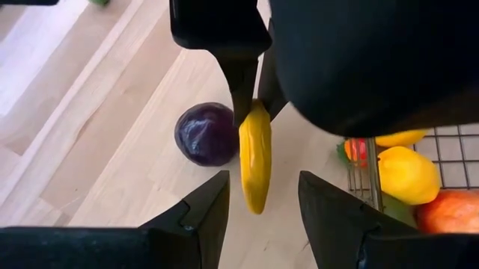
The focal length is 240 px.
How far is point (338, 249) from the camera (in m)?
0.068
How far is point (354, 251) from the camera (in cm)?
6.1
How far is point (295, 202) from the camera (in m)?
0.260
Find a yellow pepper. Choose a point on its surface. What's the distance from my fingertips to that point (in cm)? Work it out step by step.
Where the fingertips would meet: at (264, 179), depth ≈ 11.0 cm
Yellow pepper: at (408, 171), depth ≈ 20.7 cm
Forward = object depth − fingertip depth = 20.7 − 11.0 = 9.7 cm
Right of the fingertips ≈ 13.4 cm
Down from the fingertips ≈ 1.1 cm
Total distance = √(forward² + right² + down²) = √(9.7² + 13.4² + 1.1²) = 16.6 cm
